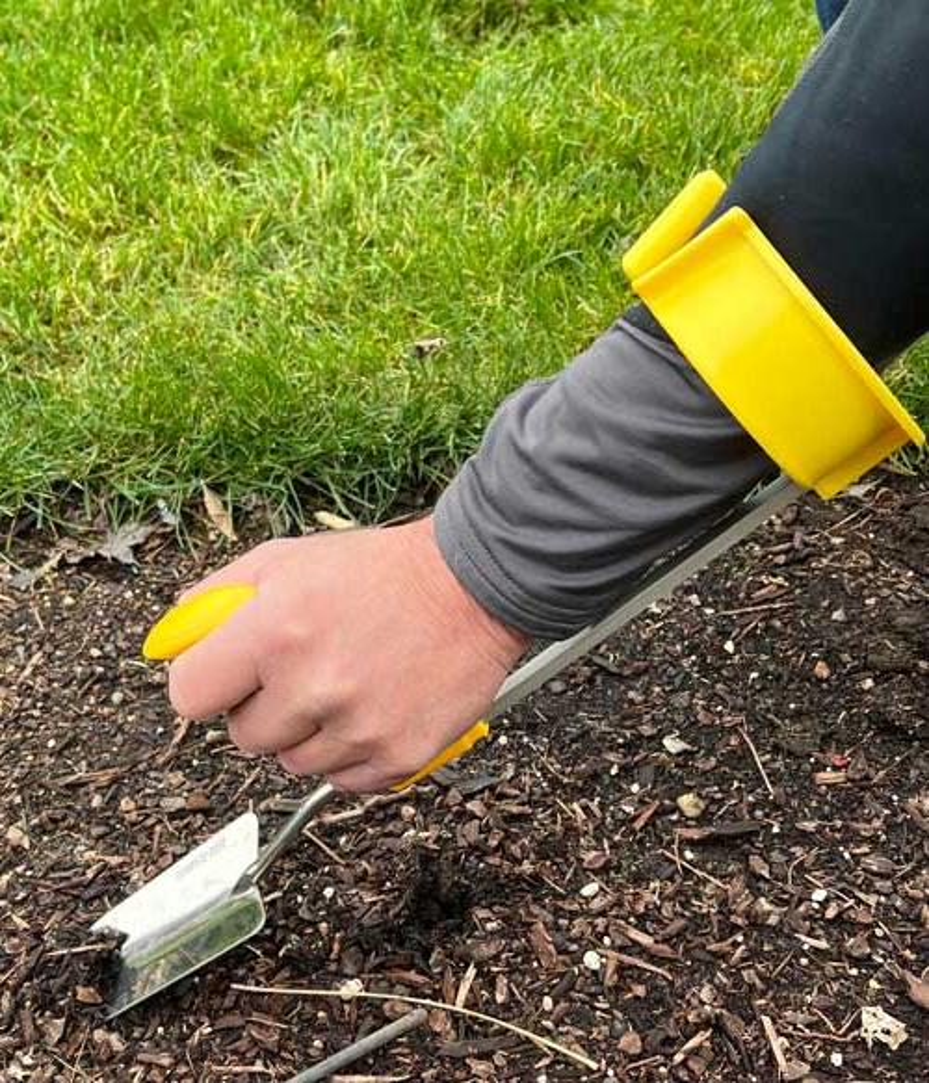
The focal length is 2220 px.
Depth comparison between the garden trowel and the yellow handle grip @ (x=216, y=613): which is farther?
garden trowel
Before I go further, how long is the small stick @ (x=422, y=1004)? (Unit: meters) Round it. Just the number.
0.2
Regardless of distance from the camera, is the yellow handle grip @ (x=216, y=613) or the metal tool shaft @ (x=582, y=638) bigger?
metal tool shaft
How far is the metal tool shaft @ (x=582, y=638) away from the garden trowel @ (x=238, y=857)? (Unit: meters) Round it. Just the number.
0.3
